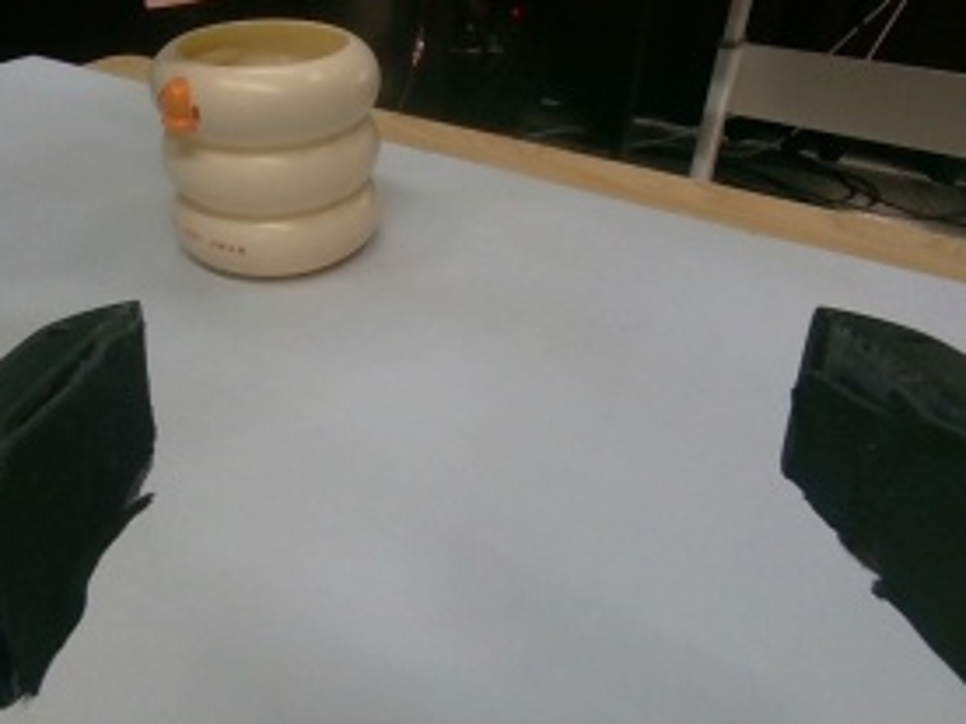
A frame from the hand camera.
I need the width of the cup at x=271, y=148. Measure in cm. 9.3 centimeters.
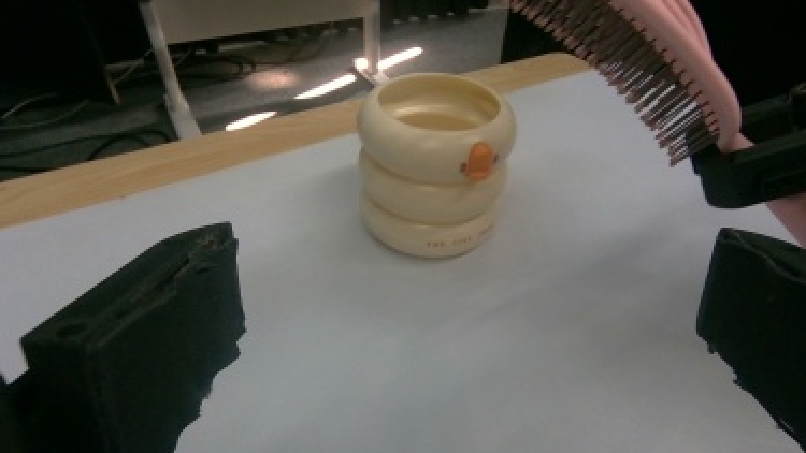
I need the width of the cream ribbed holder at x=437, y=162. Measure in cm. 9.4 centimeters.
